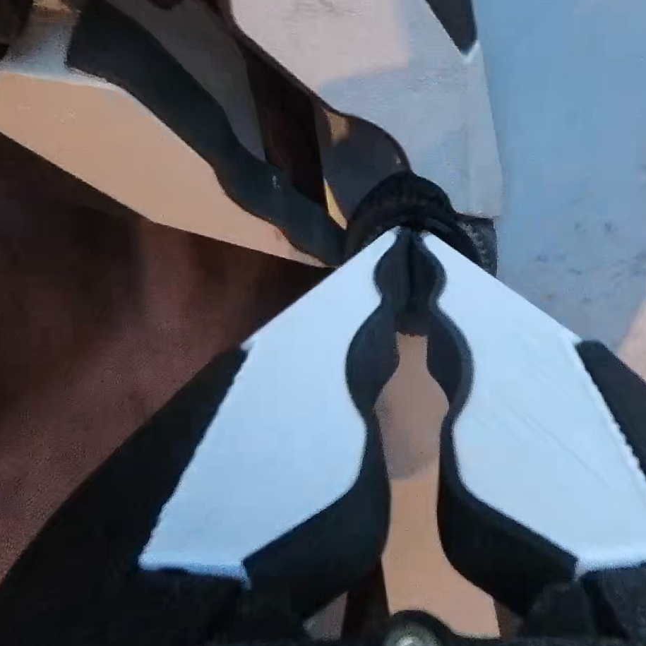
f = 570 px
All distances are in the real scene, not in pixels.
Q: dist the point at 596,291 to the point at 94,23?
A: Estimated: 0.137 m.
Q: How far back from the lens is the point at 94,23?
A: 0.099 m.
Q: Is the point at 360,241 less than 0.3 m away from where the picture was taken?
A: Yes
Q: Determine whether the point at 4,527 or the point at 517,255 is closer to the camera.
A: Pretty sure it's the point at 517,255.
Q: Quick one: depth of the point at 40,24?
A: I'd estimate 0.099 m.
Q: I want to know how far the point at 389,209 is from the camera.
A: The point at 389,209 sits about 0.144 m away.
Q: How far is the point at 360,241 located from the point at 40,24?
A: 0.078 m
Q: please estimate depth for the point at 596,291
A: I'd say 0.157 m.
